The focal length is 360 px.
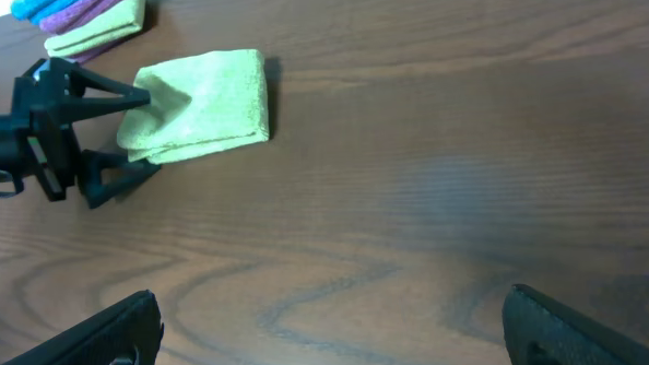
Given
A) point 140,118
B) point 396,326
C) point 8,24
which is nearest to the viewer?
point 396,326

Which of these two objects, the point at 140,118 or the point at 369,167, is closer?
the point at 369,167

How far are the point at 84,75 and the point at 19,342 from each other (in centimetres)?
26.7

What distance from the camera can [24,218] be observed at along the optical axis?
42.7 cm

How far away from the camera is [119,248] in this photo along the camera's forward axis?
1.160 ft

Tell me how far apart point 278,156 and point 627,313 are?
10.99 inches

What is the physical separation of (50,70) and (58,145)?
61 mm

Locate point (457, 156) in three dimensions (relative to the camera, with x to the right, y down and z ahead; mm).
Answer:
(106, -20, 283)

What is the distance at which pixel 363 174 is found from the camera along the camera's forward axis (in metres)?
0.303

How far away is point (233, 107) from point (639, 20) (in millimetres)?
353

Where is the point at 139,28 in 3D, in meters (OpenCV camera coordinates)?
(-0.276, -0.229, 0.526)

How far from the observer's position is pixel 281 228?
11.97 inches

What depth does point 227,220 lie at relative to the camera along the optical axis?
327 mm

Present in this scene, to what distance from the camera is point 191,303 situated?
0.980 ft

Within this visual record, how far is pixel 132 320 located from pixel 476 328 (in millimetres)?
209

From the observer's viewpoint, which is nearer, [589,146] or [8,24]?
[589,146]

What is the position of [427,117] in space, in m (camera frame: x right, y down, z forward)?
(0.090, -0.056, 0.308)

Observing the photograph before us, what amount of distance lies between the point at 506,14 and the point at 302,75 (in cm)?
20.6

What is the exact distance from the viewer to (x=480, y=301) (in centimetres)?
23.1

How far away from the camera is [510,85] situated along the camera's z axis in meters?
0.297

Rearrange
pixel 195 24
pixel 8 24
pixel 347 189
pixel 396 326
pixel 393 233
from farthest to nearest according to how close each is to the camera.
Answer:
pixel 8 24 → pixel 195 24 → pixel 347 189 → pixel 393 233 → pixel 396 326

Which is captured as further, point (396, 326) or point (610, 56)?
point (610, 56)

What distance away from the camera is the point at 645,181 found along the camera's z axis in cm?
23.2
